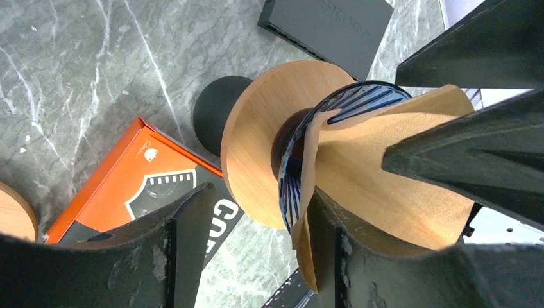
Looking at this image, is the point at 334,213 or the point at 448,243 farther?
the point at 448,243

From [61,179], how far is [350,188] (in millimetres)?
252

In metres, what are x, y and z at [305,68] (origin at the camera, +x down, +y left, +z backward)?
(-0.055, -0.022, -0.173)

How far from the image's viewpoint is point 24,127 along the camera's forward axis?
22.5cm

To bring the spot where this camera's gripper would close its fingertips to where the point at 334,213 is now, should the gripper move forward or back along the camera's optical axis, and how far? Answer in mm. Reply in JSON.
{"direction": "back", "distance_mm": 51}

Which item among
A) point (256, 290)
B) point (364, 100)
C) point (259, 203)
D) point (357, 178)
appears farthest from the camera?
point (256, 290)

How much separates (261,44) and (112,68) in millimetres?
151

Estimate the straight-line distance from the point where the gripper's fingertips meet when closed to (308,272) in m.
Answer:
0.050

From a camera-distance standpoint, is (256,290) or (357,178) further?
(256,290)

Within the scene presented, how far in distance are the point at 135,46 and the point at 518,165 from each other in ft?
0.910

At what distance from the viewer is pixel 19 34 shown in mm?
208

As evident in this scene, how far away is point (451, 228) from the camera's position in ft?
0.476

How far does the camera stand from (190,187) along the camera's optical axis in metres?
0.248

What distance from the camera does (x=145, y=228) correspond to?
0.084 m

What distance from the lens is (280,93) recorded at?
0.169 meters

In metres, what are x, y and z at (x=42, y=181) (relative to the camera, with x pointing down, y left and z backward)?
(0.023, 0.202, -0.241)

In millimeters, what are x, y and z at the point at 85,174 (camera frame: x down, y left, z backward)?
(18, 174, -256)

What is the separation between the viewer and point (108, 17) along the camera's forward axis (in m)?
0.232

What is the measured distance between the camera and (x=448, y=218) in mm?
146

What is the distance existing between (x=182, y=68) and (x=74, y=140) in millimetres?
117

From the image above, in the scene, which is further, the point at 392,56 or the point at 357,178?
the point at 392,56

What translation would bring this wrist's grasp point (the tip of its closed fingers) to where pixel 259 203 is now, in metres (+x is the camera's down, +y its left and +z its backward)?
(0.014, 0.002, -0.035)

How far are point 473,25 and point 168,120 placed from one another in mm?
251

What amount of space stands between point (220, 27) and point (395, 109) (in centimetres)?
21.8

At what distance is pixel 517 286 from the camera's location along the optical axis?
0.101ft

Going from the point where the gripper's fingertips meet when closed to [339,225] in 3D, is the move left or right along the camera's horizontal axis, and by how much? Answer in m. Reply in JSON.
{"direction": "right", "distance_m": 0.028}

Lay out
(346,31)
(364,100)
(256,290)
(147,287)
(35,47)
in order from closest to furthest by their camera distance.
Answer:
(147,287) < (364,100) < (35,47) < (346,31) < (256,290)
